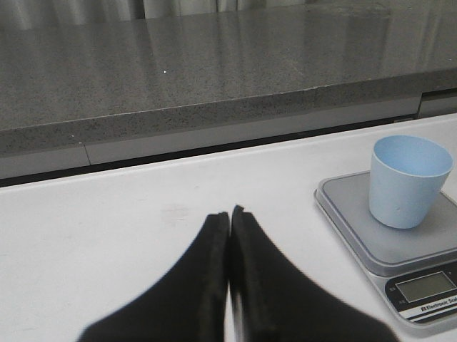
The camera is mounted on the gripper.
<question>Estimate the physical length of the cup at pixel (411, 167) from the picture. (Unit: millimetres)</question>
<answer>Approximately 100mm.</answer>
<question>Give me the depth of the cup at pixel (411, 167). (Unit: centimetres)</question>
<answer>Somewhere near 39cm.</answer>
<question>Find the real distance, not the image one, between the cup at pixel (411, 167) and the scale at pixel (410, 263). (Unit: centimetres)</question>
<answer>About 11cm, straight-line.</answer>
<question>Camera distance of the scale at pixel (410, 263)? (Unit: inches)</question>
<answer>I'd say 14in.</answer>
